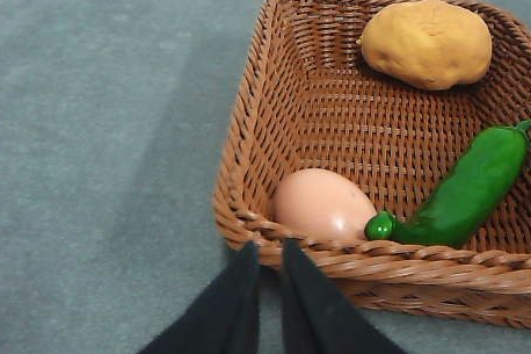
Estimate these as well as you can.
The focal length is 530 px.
Input: I'd like to know the width of the orange fruit at (x=427, y=43). Measure in millimeters. Use a full sentence.
Output: In reality, the orange fruit at (x=427, y=43) is 65 millimetres wide.
Input: The egg at (x=322, y=204) or the orange fruit at (x=427, y=43): which one is farther away from the camera? Use a full sentence.
Output: Comparing the orange fruit at (x=427, y=43) and the egg at (x=322, y=204), the more distant object is the orange fruit.
Input: What is the depth value of the green pepper at (x=465, y=189), in millimeters? Use a full sentence.
Output: The green pepper at (x=465, y=189) lies at roughly 269 millimetres from the camera.
Input: How long is the orange fruit at (x=427, y=43), measured along its longest visible side, in millimeters? Use a full sentence.
Output: The longest side of the orange fruit at (x=427, y=43) is approximately 93 millimetres.
Input: I need the actual distance from the orange fruit at (x=427, y=43) to the wicker basket at (x=274, y=82), not the on-screen one. Measure in millimeters. Use a full sentence.
Output: Between the orange fruit at (x=427, y=43) and the wicker basket at (x=274, y=82), the distance is 118 millimetres.
